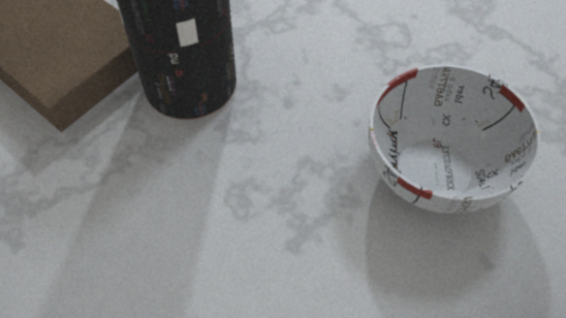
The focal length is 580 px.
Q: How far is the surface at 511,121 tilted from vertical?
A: 14 degrees.
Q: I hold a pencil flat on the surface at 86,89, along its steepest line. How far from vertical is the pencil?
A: 0 degrees.
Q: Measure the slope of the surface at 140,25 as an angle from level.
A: 90 degrees.
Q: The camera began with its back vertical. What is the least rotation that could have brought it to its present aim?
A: 58 degrees.
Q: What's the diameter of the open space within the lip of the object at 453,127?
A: 9.0 centimeters.
